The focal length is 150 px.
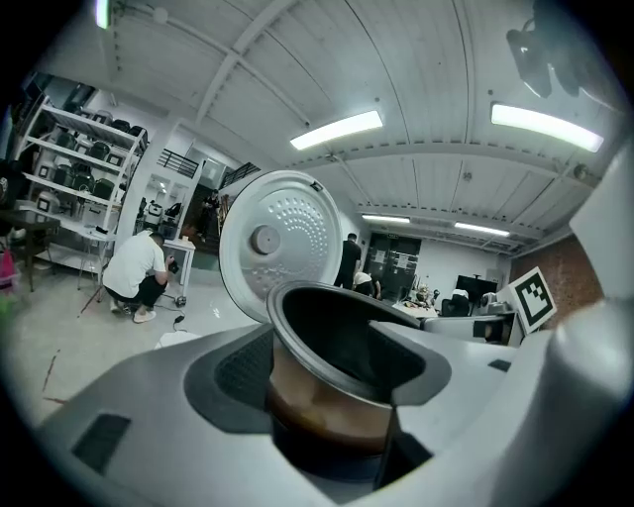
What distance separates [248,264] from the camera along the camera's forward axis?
0.195 metres

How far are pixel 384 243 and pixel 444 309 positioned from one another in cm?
336.1

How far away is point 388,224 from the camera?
14.405ft

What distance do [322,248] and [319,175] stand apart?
3272 millimetres

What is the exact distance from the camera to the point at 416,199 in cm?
284.2

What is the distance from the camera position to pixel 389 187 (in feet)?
9.170

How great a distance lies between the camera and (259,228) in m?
0.199

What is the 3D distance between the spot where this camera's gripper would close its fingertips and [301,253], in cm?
18.0

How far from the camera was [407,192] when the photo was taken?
2738 millimetres

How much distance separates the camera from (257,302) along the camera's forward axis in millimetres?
202

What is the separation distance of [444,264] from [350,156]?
4106 millimetres

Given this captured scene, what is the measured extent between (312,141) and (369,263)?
4279 mm

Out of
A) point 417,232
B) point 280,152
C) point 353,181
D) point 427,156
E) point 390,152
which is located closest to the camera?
point 427,156

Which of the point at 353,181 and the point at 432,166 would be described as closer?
the point at 432,166

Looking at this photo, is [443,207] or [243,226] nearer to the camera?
[243,226]

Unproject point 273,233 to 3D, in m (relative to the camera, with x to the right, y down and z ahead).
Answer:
(-0.070, -0.029, 0.216)

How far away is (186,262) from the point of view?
6.031 feet

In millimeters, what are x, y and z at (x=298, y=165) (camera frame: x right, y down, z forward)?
(-458, -1773, 2793)

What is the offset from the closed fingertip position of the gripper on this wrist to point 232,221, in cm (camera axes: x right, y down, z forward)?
(-11.4, -9.1, 5.1)

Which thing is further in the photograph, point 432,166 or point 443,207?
point 443,207

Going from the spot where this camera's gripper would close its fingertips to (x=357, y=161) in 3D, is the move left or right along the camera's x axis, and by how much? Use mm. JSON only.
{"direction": "right", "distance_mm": 550}

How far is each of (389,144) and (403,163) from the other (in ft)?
1.569

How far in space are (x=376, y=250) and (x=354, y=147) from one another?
11.894 ft

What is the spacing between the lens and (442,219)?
2.819 metres

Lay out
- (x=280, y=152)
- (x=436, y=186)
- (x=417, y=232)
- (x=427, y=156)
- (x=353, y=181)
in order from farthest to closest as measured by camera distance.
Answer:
1. (x=417, y=232)
2. (x=353, y=181)
3. (x=280, y=152)
4. (x=436, y=186)
5. (x=427, y=156)

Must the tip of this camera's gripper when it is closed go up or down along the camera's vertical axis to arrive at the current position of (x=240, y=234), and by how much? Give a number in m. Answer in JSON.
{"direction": "up", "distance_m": 0.077}

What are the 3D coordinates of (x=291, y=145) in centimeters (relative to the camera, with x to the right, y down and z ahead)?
(-51.7, -189.5, 228.2)
